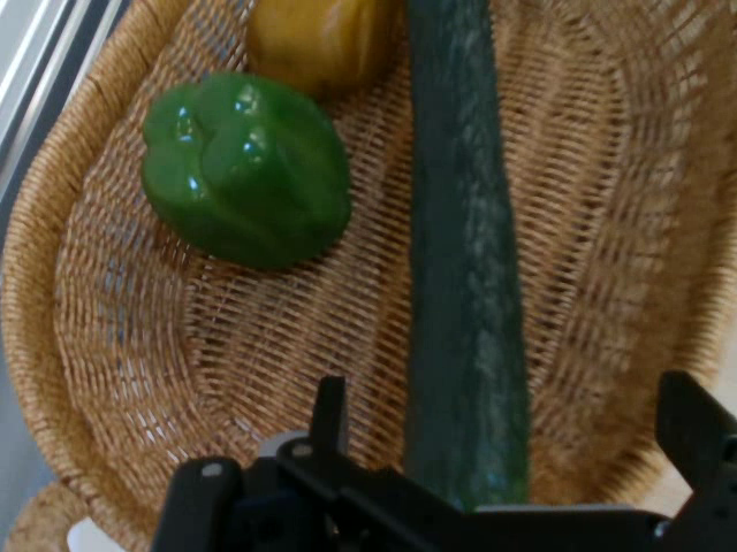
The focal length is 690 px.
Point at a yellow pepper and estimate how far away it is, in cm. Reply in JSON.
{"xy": [317, 40], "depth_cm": 31.0}
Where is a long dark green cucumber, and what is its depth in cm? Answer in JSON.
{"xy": [468, 288], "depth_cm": 23.0}
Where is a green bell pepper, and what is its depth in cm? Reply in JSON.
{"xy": [248, 171], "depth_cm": 25.7}
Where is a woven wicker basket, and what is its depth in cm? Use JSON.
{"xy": [151, 380], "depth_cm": 30.7}
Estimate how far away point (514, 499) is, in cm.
20.3
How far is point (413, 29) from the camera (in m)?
0.291
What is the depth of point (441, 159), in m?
0.256
